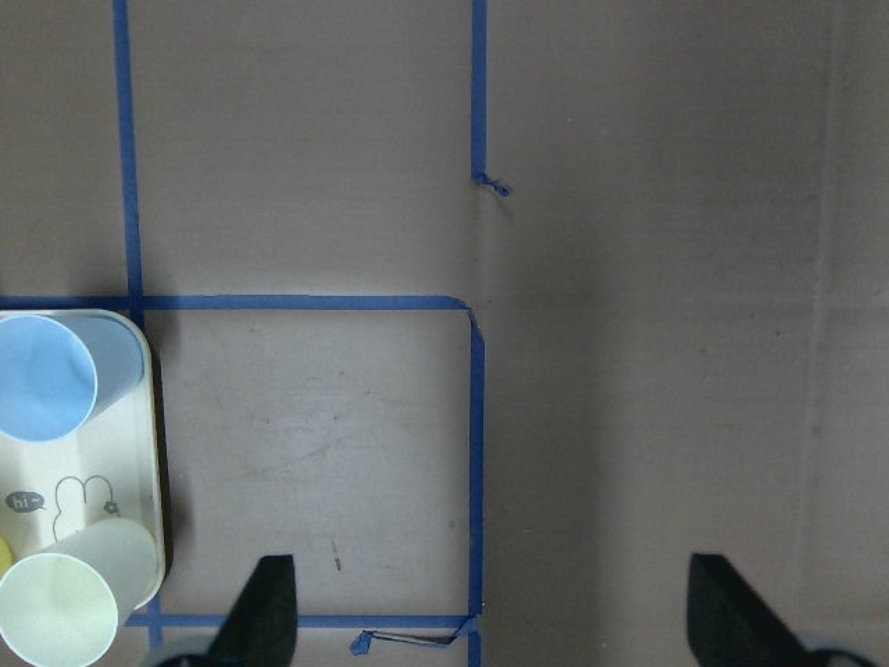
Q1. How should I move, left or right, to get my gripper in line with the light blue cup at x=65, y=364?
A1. left

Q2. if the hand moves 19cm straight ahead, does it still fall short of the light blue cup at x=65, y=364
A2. yes

